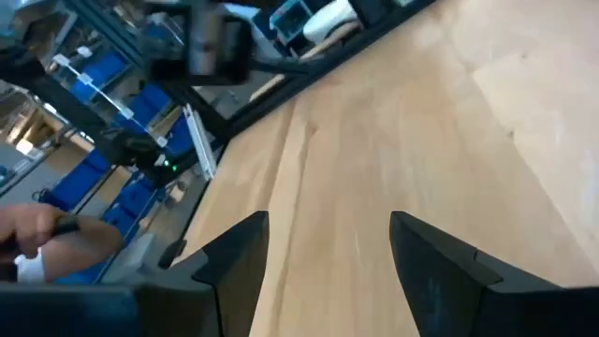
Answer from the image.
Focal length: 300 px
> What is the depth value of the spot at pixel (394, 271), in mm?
192
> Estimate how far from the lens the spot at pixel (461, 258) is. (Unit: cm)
6.9
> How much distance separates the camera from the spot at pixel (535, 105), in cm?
20.2
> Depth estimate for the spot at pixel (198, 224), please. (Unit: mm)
451
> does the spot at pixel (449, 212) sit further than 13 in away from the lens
No.
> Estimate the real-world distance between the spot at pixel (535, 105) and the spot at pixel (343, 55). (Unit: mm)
329
